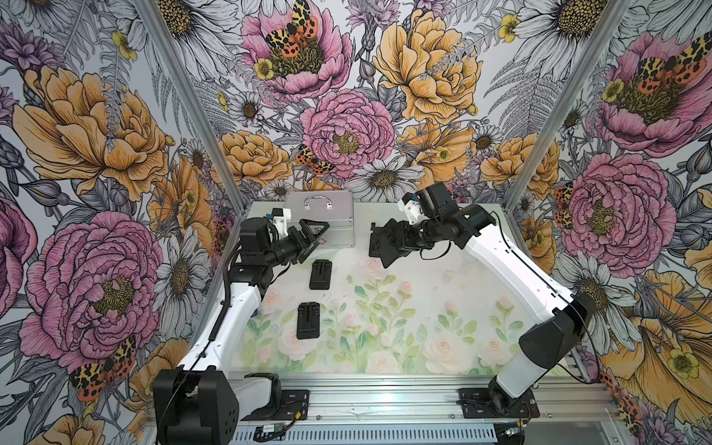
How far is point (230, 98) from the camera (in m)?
0.91
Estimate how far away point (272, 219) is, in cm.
72.6
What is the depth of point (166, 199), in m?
0.81
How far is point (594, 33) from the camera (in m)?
0.78
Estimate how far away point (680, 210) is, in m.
0.60
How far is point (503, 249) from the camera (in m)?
0.50
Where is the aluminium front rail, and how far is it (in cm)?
(330, 396), 113.0 cm
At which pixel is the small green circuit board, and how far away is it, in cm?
(274, 431), 71.7 cm
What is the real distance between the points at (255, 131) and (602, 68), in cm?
108.5
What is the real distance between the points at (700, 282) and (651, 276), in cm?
9.2
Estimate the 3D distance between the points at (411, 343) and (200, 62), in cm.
105.7
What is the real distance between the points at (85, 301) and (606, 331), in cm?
126.3
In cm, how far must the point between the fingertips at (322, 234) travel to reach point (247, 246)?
22.3
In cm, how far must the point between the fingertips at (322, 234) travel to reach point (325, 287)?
28.2
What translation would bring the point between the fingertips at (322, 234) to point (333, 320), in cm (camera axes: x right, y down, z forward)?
1.4, 27.7, 13.2
